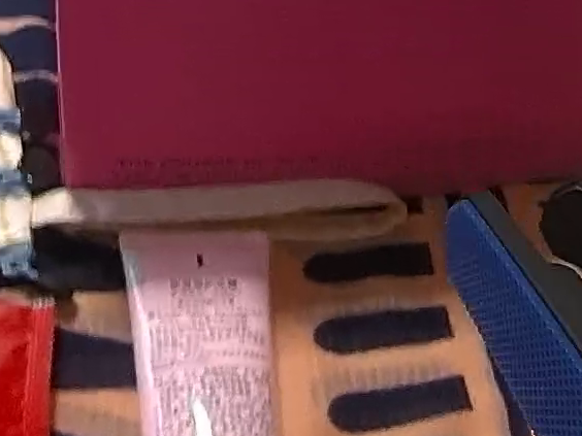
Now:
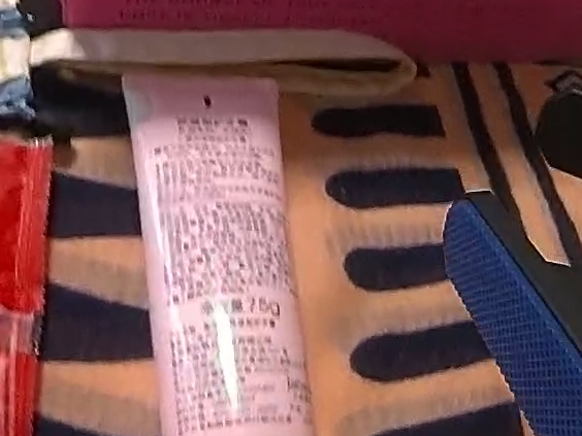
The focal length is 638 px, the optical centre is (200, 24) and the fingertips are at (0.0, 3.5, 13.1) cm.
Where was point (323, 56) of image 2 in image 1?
[314, 206]
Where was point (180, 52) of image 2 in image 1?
[174, 210]
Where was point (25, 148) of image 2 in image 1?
[29, 309]
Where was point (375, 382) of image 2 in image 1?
out of view
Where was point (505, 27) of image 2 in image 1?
[501, 154]
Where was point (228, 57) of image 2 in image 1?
[220, 213]
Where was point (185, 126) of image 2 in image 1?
[177, 289]
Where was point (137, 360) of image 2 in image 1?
out of view
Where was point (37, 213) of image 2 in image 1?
[42, 370]
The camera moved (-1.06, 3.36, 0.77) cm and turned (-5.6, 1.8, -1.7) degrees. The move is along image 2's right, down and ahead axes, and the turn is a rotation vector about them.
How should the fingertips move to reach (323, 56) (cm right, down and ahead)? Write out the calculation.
In image 1: (314, 206)
Lens distortion: too large to triangulate
Depth ≈ 21.7 cm
Right of the camera = (x - centre x) · depth / focal length = (323 - 200) · 21.7 / 638 = 4.2 cm
Down from the camera = (y - centre y) · depth / focal length = (56 - 24) · 21.7 / 638 = 1.1 cm
Offset = (right, down, depth) - fingertips = (4.2, 1.1, 21.7) - (0.0, 3.5, 13.1) = (4.2, -2.4, 8.6) cm
Between the fingers? no
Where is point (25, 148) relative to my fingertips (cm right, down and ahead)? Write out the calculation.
In image 1: (29, 309)
Lens distortion: too large to triangulate
Depth ≈ 18.1 cm
Right of the camera ≈ -5.2 cm
Down from the camera ≈ 3.7 cm
Offset = (right, down, depth) - fingertips = (-5.2, 3.7, 18.1) - (0.0, 3.5, 13.1) = (-5.2, 0.2, 5.0) cm
Between the fingers? no
